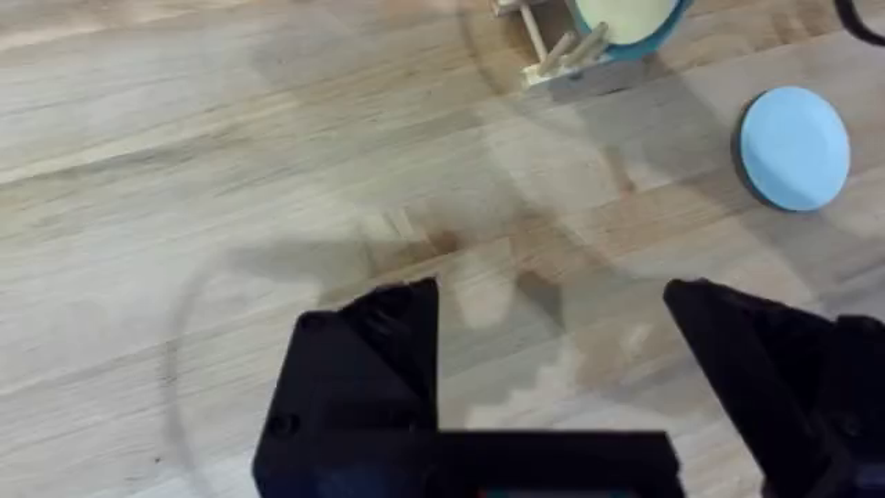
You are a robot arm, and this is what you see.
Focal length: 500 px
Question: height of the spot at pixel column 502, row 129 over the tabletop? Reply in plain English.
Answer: It's 0 cm up.

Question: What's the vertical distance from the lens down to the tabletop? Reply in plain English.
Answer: The camera is at 39 cm.

